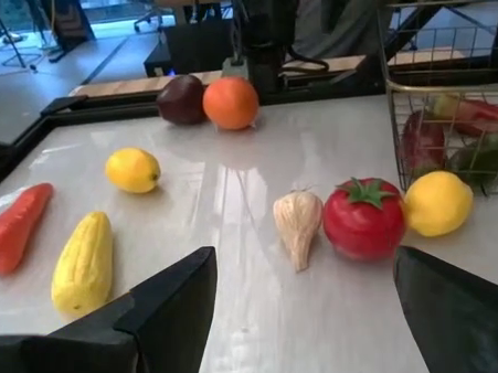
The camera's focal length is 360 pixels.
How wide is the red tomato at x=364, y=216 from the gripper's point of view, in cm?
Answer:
The span of the red tomato at x=364, y=216 from edge to edge is 6.4 cm.
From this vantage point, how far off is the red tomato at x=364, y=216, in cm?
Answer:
The distance from the camera to the red tomato at x=364, y=216 is 27.2 cm.
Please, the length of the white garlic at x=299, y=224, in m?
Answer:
The estimate for the length of the white garlic at x=299, y=224 is 0.071 m.
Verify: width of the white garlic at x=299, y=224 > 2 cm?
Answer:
Yes
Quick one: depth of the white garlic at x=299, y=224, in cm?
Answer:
Looking through the camera, the white garlic at x=299, y=224 is about 30.7 cm away.
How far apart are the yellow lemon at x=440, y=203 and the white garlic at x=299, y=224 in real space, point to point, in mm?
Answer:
Straight-line distance, the yellow lemon at x=440, y=203 to the white garlic at x=299, y=224: 118 mm.
